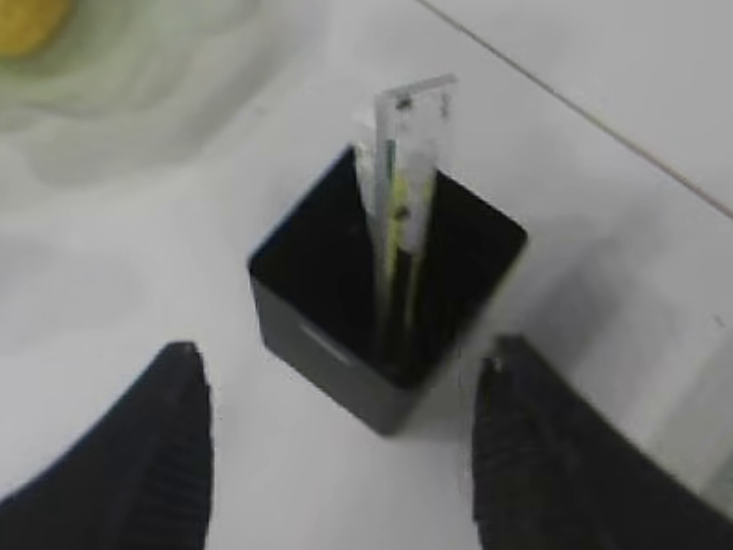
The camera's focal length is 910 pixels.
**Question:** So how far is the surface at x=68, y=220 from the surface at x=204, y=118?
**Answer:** The estimated distance from the surface at x=204, y=118 to the surface at x=68, y=220 is 8.3 centimetres.

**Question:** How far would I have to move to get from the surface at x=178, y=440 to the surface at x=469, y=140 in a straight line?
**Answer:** A straight line from the surface at x=178, y=440 to the surface at x=469, y=140 would be 37.0 centimetres long.

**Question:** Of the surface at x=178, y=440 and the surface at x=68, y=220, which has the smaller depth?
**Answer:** Of the surface at x=178, y=440 and the surface at x=68, y=220, nearest the camera position is the surface at x=178, y=440.

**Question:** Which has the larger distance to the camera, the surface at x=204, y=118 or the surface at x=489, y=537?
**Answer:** Of the surface at x=204, y=118 and the surface at x=489, y=537, the one sitting further away is the surface at x=204, y=118.

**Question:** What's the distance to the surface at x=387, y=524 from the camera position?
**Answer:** From the viewpoint of this photo, the surface at x=387, y=524 is 39.0 centimetres away.

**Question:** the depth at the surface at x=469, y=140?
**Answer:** Measured from the camera, the surface at x=469, y=140 is 45.3 centimetres away.

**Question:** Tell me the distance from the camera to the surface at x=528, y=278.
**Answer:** The estimated depth of the surface at x=528, y=278 from the camera is 42.8 centimetres.

